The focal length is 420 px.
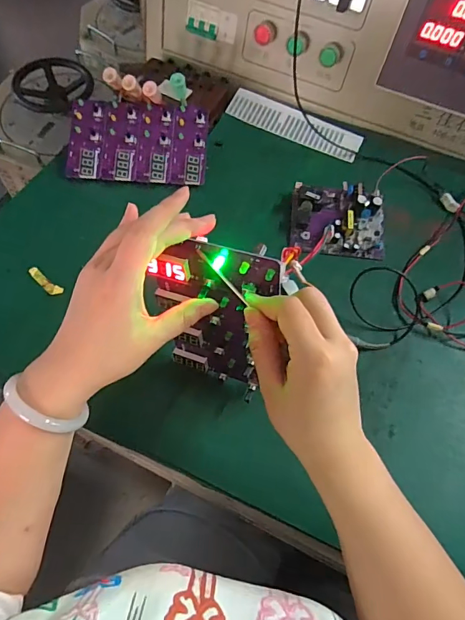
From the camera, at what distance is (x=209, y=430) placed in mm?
454

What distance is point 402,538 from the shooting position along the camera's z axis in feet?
0.98

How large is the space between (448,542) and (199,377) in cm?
29.5

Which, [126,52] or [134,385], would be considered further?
[126,52]

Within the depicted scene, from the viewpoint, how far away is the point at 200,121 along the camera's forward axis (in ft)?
1.90

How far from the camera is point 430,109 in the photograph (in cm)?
57.8

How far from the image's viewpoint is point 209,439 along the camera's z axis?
0.45 meters

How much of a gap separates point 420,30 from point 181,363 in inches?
19.69

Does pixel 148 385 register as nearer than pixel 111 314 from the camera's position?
No

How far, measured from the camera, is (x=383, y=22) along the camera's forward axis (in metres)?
0.54

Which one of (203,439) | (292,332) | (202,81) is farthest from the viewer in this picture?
(202,81)

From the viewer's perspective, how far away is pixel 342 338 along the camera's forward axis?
0.28 metres

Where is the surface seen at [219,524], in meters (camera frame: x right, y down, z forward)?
(-0.016, 0.275, 0.546)

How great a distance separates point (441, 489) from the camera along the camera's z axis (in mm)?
428

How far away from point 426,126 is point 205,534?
624 mm

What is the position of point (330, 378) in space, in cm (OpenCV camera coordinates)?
(6.3, 4.4, 27.1)

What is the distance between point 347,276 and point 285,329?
0.931 feet

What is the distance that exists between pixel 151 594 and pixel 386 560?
0.527ft

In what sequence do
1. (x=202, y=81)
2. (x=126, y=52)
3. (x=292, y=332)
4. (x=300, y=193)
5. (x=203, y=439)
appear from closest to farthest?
(x=292, y=332) → (x=203, y=439) → (x=300, y=193) → (x=202, y=81) → (x=126, y=52)

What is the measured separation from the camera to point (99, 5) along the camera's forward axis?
3.509 feet

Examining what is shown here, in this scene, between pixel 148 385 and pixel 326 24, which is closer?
pixel 148 385

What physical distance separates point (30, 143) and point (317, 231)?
665 millimetres

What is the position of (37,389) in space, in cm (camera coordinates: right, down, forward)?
(-13.4, 5.5, 29.2)
